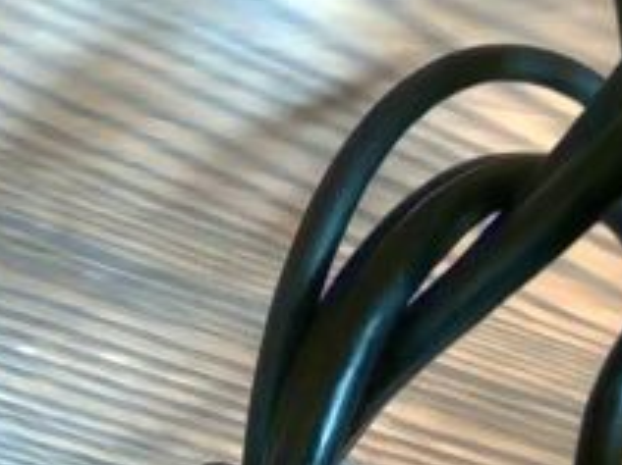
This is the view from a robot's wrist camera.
distance from camera to the surface at [511, 122] ... 8.5 inches
farther from viewpoint the surface at [30, 160] vs the surface at [319, 375] ... the surface at [30, 160]
est. distance the surface at [92, 322] to the surface at [396, 301] ... 4.6 inches
range to the surface at [396, 301] ... 3.6 inches
the surface at [511, 122] distance from the surface at [30, 160] ... 4.1 inches
the surface at [92, 322] camera range ... 7.7 inches
depth to the surface at [190, 307] ... 7.9 inches
depth at the surface at [369, 48] ... 7.9 inches
